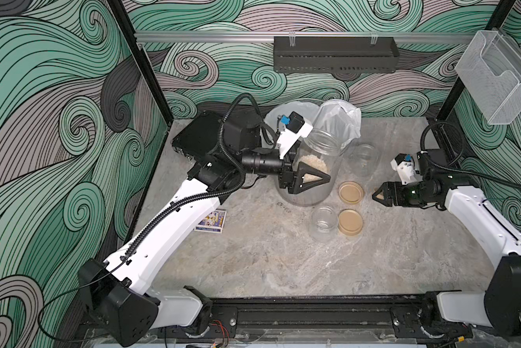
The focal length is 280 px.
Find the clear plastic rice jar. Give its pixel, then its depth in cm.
(364, 159), 99.5 cm
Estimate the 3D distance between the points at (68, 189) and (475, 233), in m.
0.93
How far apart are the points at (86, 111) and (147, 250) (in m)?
0.56
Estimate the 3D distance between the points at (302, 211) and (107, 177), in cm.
61.9
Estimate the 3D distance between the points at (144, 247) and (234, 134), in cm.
22.6
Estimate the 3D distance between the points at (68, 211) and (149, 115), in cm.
49.0
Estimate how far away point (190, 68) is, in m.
1.09
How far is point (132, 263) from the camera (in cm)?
40.8
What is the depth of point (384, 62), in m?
0.90
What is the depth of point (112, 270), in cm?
40.1
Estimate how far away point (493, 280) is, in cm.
44.8
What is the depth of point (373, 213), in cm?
95.8
